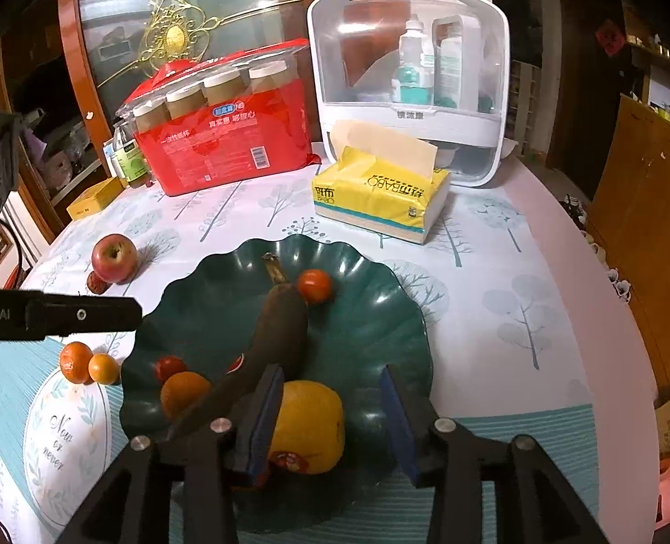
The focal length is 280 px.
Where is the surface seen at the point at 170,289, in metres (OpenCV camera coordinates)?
(-0.155, 0.013, 0.233)

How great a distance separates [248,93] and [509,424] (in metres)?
0.474

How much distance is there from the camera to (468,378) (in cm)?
17.5

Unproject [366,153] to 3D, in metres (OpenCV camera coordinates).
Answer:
(0.033, -0.127, 0.279)

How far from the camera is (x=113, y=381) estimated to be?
0.606 ft

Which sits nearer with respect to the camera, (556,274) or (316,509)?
(316,509)

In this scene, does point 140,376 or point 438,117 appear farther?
point 438,117

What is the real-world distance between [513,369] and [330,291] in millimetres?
159

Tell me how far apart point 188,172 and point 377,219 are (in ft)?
1.102

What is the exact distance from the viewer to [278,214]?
34.6 centimetres

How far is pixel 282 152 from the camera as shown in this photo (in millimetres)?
408

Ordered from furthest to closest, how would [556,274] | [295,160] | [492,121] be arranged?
[295,160] → [492,121] → [556,274]

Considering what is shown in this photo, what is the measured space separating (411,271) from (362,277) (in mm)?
56

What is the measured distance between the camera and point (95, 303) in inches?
3.94

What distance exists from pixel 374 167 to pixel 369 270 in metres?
0.120

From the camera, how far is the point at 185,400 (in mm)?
143

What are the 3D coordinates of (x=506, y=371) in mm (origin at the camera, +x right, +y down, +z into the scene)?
(129, 72, 173)

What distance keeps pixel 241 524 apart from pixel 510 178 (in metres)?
0.530

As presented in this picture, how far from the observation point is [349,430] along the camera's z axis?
149 millimetres

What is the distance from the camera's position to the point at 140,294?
0.274 metres

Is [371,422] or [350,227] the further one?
[350,227]

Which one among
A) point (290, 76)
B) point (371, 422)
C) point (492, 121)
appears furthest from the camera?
point (290, 76)

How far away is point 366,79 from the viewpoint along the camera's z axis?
1.202 ft
